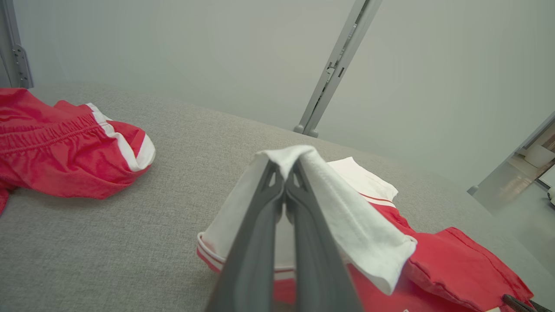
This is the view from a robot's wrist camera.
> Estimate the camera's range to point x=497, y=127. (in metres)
0.910
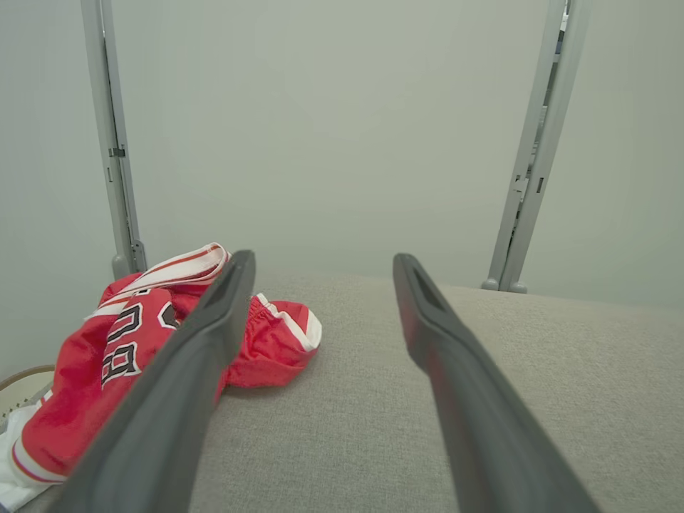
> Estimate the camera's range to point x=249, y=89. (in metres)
0.788
